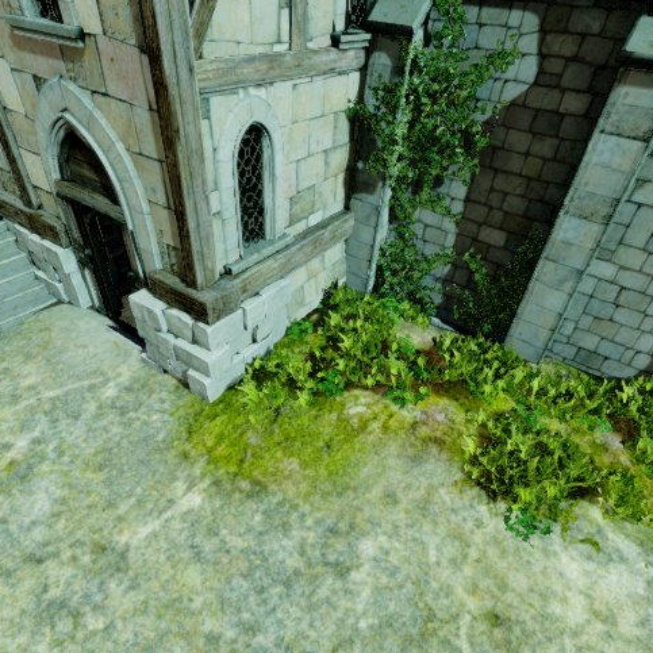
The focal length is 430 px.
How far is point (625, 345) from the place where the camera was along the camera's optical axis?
7.42 m

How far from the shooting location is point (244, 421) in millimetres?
6786

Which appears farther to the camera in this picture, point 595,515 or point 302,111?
point 302,111

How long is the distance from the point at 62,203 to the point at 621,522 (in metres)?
9.55

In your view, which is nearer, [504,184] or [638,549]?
[638,549]

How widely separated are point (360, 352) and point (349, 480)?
2.20 metres

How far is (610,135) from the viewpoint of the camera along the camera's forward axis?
6.05 metres

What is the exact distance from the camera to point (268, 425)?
6718 millimetres

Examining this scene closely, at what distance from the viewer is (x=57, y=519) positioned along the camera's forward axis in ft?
17.9

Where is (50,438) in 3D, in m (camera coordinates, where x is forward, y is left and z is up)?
(6.43, 4.13, -1.70)

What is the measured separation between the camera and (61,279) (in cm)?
845

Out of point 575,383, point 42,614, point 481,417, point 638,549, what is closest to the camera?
point 42,614

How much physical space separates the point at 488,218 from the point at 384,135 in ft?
7.72

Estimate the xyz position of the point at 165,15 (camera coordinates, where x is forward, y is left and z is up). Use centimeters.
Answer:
(442, 158, 304)

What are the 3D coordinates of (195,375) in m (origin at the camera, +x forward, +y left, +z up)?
(6.66, 2.03, -0.77)

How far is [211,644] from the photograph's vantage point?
4467 millimetres

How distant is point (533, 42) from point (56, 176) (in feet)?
24.8

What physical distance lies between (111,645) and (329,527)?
267 centimetres

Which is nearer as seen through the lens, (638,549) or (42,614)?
(42,614)

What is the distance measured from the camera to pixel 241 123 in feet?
19.1

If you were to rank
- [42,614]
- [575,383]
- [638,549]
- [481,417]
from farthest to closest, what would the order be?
1. [575,383]
2. [481,417]
3. [638,549]
4. [42,614]

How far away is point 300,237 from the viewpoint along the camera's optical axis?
784 cm

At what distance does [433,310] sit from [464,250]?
137 centimetres
